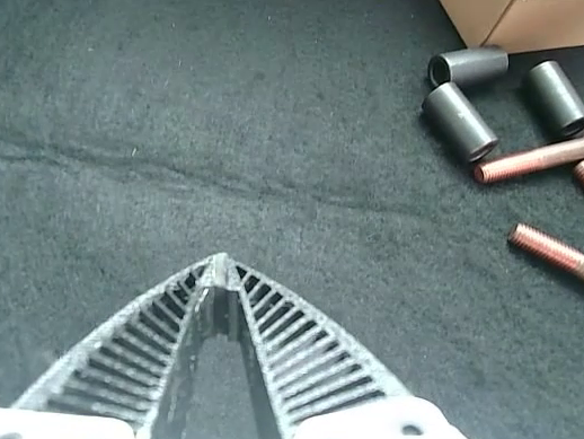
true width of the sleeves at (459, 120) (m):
0.017
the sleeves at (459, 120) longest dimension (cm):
3.5
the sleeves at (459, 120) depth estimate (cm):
21.4
